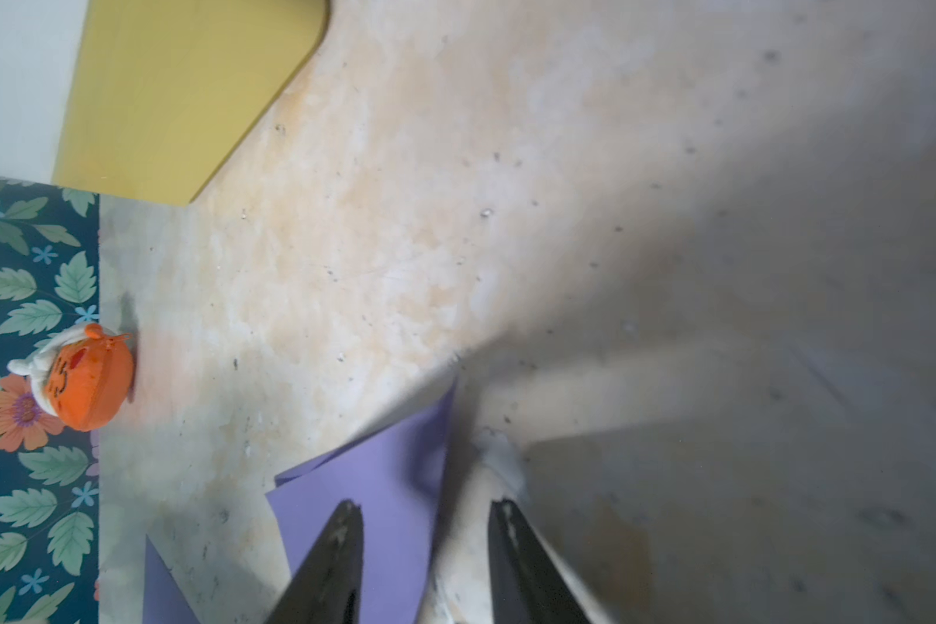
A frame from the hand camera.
1. If the camera were level and pointing due south, would the orange plush toy be toward the west or east?
east
2. From the wrist camera's view, if the gripper slides right, is it moving toward or away from the orange plush toy?
away from
